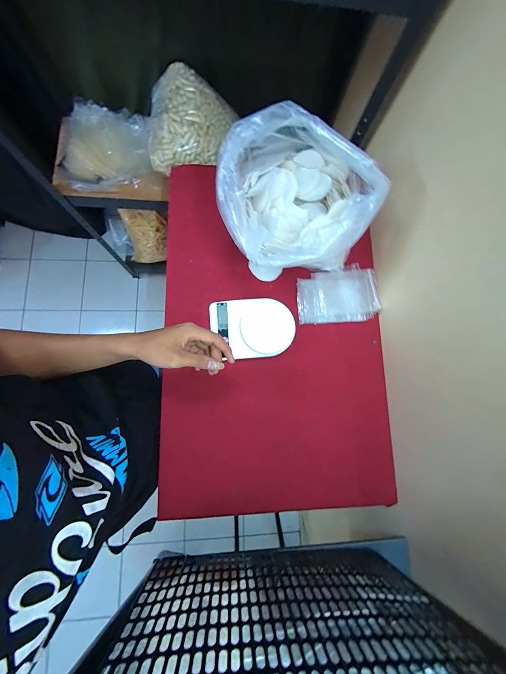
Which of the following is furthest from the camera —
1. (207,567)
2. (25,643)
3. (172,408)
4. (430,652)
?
(172,408)

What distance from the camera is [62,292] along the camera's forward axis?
1.452 meters

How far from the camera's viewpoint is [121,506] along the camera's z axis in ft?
1.214

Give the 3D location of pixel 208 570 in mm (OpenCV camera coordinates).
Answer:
(-73, 384, 394)

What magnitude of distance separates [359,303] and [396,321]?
0.095 meters

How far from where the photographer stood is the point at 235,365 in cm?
53.4

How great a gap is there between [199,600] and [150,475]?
19.4 cm

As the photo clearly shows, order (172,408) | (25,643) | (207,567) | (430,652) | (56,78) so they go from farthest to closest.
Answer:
(56,78), (172,408), (207,567), (430,652), (25,643)

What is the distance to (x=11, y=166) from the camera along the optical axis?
3.695 ft

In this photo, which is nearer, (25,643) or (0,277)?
(25,643)

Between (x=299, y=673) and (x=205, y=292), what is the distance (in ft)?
1.827

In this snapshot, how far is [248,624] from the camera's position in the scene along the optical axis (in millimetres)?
289

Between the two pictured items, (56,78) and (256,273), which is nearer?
(256,273)

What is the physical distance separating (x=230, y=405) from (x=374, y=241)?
20.38 inches

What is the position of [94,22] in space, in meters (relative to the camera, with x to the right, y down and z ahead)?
(-0.387, -0.767, 0.584)

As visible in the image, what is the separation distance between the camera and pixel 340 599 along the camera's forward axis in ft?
1.076

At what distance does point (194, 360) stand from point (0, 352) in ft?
0.782

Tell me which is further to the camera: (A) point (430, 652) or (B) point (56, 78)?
(B) point (56, 78)

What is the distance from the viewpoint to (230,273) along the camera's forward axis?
56.7cm

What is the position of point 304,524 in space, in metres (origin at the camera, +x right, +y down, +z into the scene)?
(0.258, 0.938, 1.198)

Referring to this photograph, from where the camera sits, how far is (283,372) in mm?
540

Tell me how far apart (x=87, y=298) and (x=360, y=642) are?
1.772 m

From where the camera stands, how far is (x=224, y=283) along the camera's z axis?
559mm
